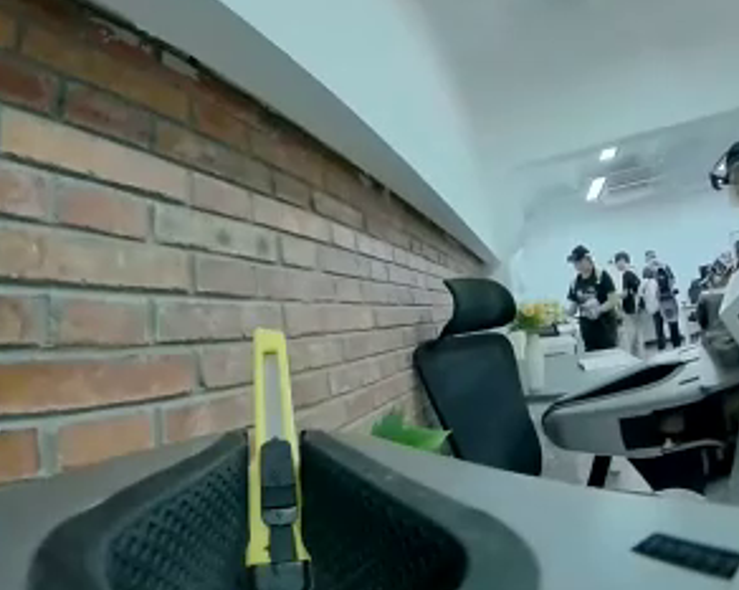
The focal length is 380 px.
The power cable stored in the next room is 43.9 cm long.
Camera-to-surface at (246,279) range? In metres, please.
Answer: 0.532
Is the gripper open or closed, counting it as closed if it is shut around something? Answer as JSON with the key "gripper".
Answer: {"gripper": "closed"}
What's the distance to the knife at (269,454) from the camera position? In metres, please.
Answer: 0.106
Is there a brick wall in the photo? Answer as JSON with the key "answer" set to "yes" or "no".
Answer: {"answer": "yes"}
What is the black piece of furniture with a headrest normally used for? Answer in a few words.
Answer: Sitting on
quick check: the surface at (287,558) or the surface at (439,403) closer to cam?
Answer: surface at (287,558)
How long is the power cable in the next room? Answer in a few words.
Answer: 43.9 cm
